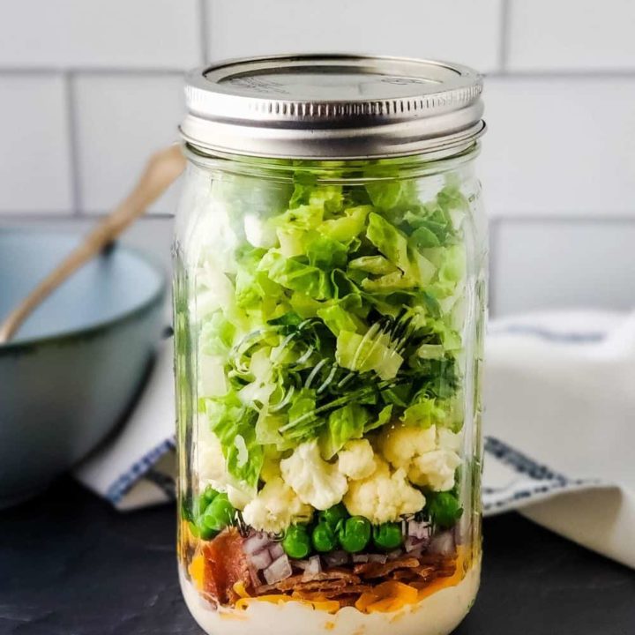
the green pea near (219, 513) to the silver metal jar lid near (332, 108) straight line	0.137 m
depth reading for the green pea near (219, 513)	0.520 m
the silver metal jar lid camera depth	0.471 m
the shredded lettuce depth from viewpoint	0.484 m
point (431, 1) ↔ the shredded lettuce near (330, 317) distance	0.273 m
